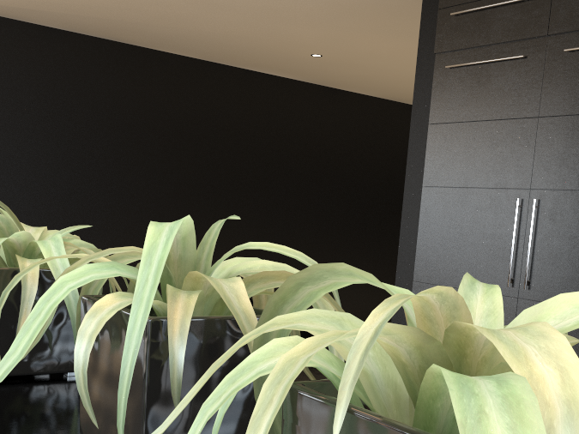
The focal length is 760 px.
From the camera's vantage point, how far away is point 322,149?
8.44 m

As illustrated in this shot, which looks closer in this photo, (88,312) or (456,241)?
(88,312)

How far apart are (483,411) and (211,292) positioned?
45 cm

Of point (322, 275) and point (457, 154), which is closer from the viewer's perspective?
point (322, 275)

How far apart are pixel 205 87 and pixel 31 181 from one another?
196 cm

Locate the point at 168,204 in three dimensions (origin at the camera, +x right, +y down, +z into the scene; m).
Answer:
(-1.17, -0.12, 7.34)

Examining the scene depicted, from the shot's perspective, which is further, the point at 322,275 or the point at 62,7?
the point at 62,7

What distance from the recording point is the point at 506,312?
3.73 metres

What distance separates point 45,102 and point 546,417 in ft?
22.1

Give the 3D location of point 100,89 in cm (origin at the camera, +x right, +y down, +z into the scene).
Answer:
(-169, -113, 689)

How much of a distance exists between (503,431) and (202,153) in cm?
737

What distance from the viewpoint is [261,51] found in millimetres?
6945

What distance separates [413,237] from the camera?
14.1 feet

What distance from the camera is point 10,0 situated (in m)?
5.83

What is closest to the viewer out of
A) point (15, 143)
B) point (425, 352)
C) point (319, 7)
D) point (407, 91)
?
point (425, 352)

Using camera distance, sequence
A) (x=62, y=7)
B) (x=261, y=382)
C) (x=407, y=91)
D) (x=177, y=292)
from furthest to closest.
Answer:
(x=407, y=91) > (x=62, y=7) > (x=177, y=292) > (x=261, y=382)

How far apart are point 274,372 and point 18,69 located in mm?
6624

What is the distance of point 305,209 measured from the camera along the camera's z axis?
8350 millimetres

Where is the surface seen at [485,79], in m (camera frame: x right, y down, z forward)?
(1.00, -0.69, 3.96)

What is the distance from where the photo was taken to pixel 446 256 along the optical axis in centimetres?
407

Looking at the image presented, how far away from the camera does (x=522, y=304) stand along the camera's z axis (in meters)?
3.66

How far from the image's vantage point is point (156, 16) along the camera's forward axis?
597cm

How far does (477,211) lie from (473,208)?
0.09ft
